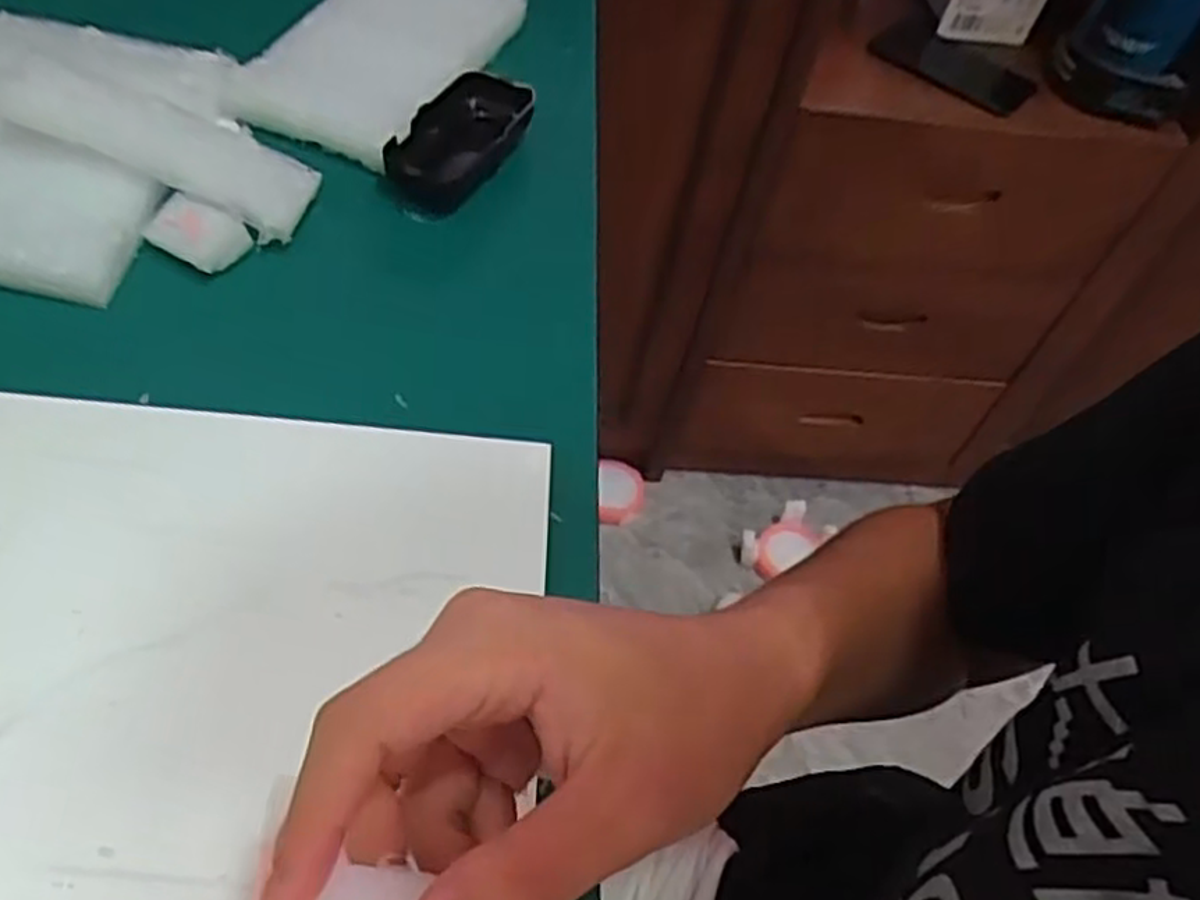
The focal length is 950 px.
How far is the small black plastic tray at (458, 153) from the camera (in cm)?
58.5
